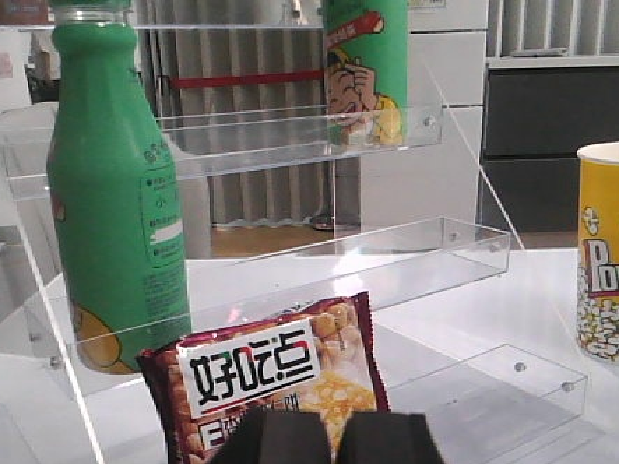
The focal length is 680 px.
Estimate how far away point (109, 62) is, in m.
0.338
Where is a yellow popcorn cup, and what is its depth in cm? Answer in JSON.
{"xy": [616, 269], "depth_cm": 57.0}
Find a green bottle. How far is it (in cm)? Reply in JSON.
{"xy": [109, 167], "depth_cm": 34.4}
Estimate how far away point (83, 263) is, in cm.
36.2
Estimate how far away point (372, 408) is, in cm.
41.1
